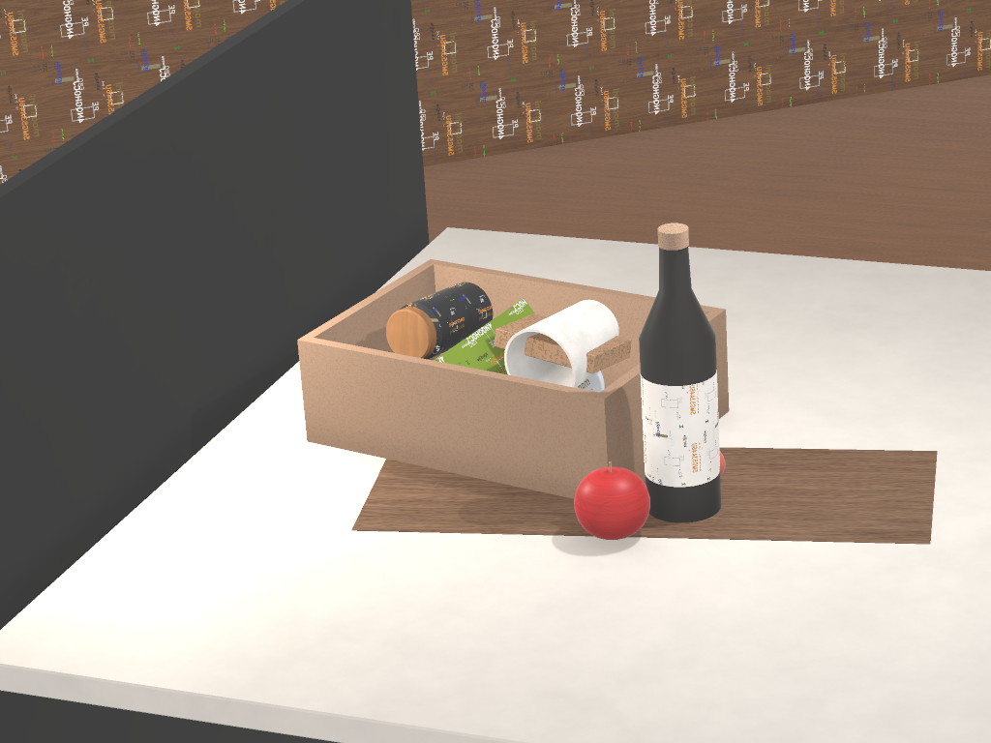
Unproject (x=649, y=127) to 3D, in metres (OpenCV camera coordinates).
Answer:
(0.340, -0.539, 6.220)

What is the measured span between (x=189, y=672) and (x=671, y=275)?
0.604 m

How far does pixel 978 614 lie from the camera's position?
8.590 feet

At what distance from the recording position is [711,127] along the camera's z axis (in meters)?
6.214

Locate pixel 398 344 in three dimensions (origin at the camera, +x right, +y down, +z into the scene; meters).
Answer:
(-0.105, -0.029, 3.060)

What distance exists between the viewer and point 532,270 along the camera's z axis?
3.501 metres

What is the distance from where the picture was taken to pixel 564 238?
359.8 centimetres

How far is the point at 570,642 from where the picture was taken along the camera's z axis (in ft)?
8.586

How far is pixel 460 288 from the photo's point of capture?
3115 millimetres

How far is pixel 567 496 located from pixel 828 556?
0.981 ft

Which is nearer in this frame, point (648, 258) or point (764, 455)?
point (764, 455)

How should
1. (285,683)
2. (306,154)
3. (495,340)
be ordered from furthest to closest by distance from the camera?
(306,154) → (495,340) → (285,683)

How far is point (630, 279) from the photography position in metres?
3.454

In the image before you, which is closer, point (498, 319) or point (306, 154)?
point (498, 319)

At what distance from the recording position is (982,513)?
2.810m

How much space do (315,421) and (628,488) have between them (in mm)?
432

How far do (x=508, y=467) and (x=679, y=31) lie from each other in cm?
336.1

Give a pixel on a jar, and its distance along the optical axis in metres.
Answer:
(438, 320), 3.048 metres

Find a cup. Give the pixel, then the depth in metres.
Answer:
(572, 337), 2.941 metres
